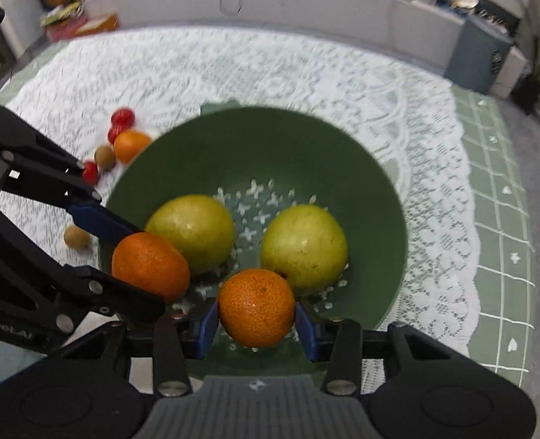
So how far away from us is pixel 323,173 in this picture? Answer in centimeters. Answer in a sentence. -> Measured from the camera, pixel 323,173 is 23.5 centimetres away.
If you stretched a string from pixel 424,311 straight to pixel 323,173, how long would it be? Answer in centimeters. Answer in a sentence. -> Measured point to point, pixel 424,311 and pixel 323,173 are 15.1 centimetres apart.
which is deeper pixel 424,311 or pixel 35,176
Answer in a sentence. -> Ranking pixel 424,311 and pixel 35,176 by depth, the farther comes out as pixel 424,311.
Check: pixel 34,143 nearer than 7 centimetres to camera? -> No.
